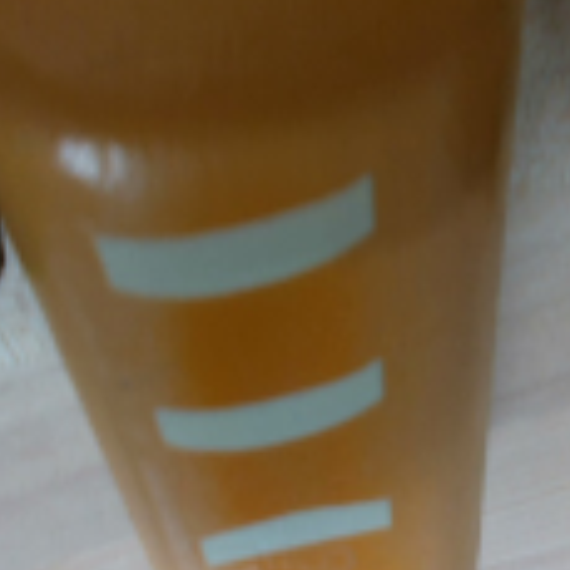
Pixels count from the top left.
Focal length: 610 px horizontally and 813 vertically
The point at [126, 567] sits 0.113 m from the camera.
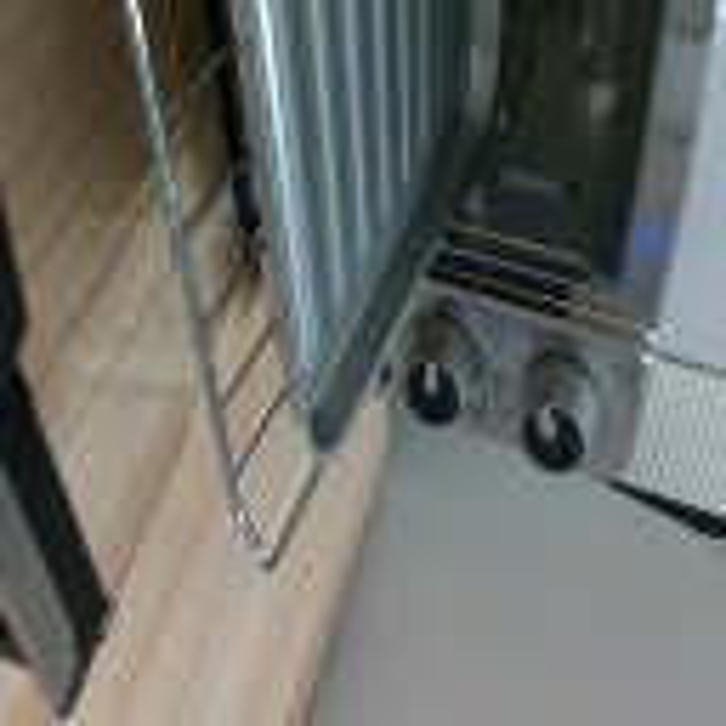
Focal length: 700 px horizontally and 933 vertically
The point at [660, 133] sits 0.277 m from the camera.
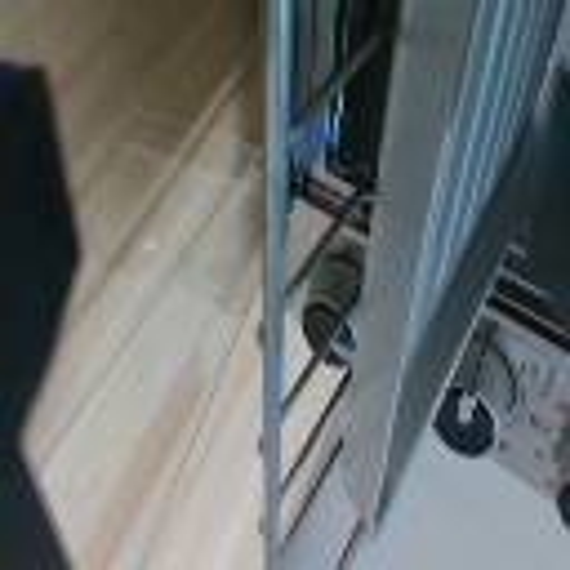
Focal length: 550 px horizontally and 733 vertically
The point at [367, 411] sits 0.131 m from the camera.
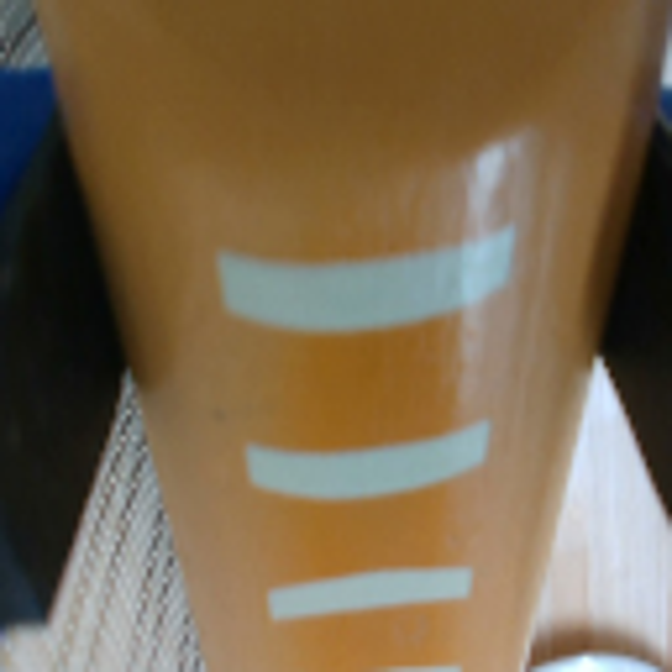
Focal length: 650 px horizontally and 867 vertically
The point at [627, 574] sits 0.542 m from the camera.
